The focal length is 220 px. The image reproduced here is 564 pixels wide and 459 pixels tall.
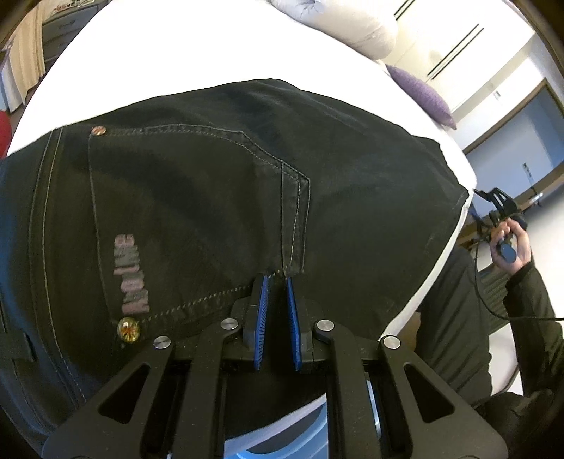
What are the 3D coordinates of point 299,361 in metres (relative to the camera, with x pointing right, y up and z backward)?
(0.008, -0.045, -0.067)

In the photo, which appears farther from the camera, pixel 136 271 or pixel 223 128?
pixel 223 128

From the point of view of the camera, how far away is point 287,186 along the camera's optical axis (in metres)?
0.147

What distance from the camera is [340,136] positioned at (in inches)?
7.65

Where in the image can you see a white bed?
(212, 42)

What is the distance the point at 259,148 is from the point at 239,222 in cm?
6.0

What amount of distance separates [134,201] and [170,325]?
0.068 m

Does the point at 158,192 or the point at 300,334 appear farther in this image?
the point at 158,192

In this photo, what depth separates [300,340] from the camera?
0.074m

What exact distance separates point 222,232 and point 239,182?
0.114 feet

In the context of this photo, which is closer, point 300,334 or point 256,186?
point 300,334

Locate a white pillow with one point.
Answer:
[353, 24]

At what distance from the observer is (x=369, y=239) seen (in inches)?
6.31

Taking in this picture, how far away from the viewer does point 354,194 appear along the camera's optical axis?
0.172 metres

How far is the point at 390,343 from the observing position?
0.210 ft

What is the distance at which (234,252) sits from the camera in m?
0.121

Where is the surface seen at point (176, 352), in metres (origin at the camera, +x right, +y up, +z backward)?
(-0.036, -0.043, -0.064)

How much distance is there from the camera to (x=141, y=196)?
10.2 centimetres

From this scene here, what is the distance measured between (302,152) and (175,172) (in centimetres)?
9.9

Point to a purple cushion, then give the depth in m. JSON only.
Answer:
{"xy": [422, 94], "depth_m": 0.596}
